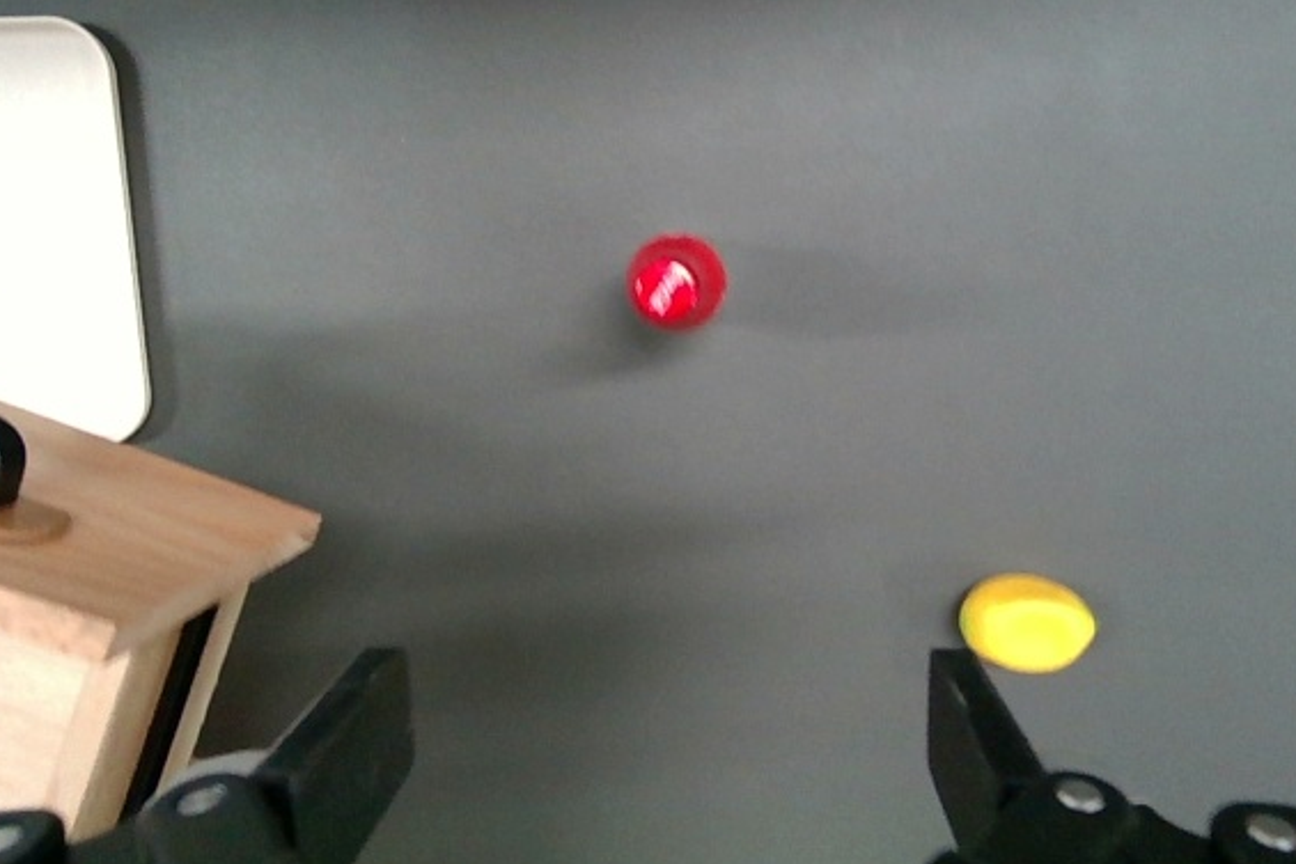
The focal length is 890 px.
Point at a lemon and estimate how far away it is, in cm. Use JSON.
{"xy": [1028, 626], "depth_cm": 56.8}
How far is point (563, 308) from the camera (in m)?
0.576
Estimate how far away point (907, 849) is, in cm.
62.3
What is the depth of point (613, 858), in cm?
62.2
